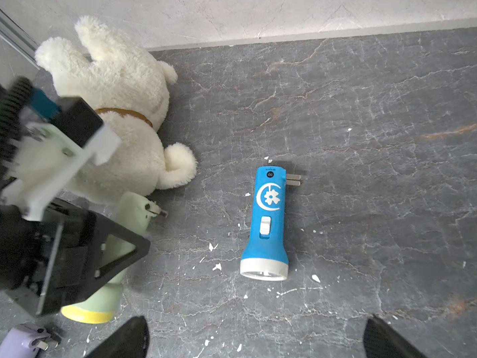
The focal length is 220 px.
### Which gripper-frame move puts the fingers right at the white plush toy near x=123, y=101? Reply in plain English.
The fingertips need to go 18cm to the left, 6cm up and 25cm forward.

### How far off are the gripper fingertips from the blue flashlight near x=266, y=223? Reply in plain English.
Something like 14cm.

